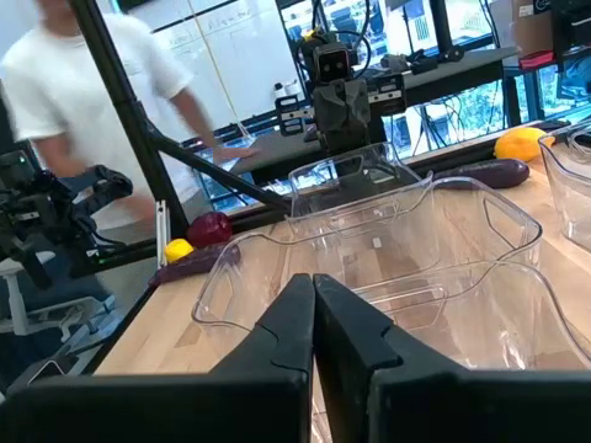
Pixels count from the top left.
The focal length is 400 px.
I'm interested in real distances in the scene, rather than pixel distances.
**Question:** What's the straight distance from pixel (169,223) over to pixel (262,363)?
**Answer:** 75 cm

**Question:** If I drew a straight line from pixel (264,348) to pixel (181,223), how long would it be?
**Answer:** 76 cm

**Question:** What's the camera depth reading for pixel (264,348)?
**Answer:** 7 cm

